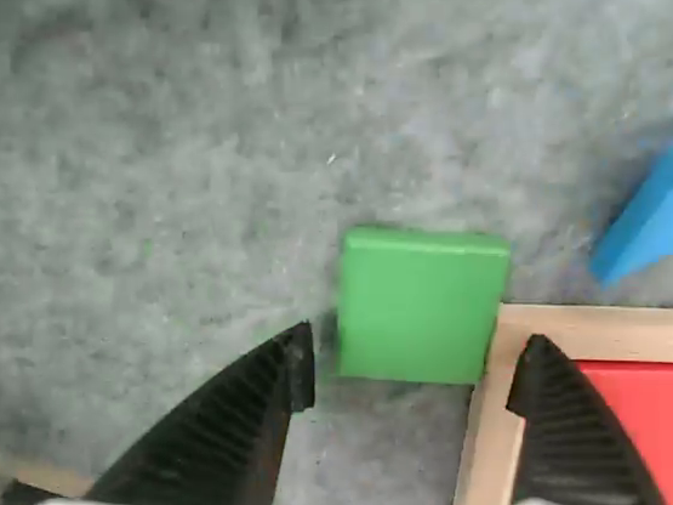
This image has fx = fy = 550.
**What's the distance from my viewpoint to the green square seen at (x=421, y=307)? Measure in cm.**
11.9

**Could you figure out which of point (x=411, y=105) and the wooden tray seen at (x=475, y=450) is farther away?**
wooden tray seen at (x=475, y=450)

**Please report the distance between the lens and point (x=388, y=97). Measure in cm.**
11.0

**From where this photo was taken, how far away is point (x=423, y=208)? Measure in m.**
0.119

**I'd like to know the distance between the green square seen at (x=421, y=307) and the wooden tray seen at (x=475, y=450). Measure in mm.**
45

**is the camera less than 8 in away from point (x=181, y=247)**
yes

